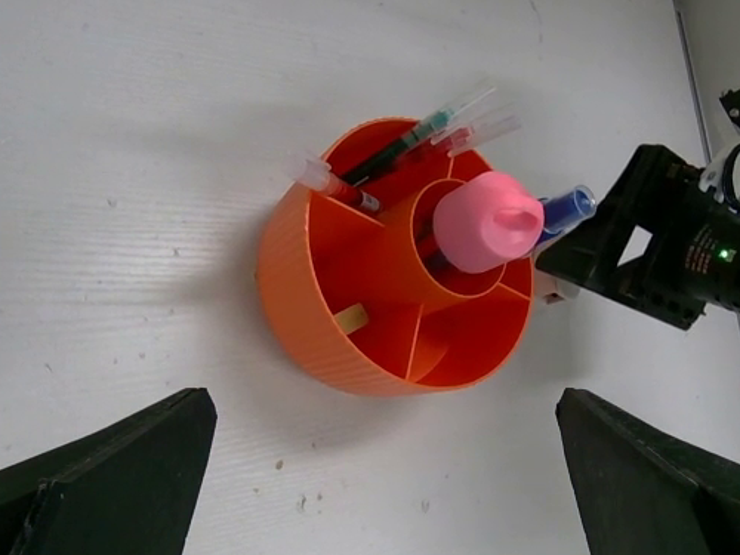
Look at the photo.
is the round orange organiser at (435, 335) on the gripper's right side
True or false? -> true
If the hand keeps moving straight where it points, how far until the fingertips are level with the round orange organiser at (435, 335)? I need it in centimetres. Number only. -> 16
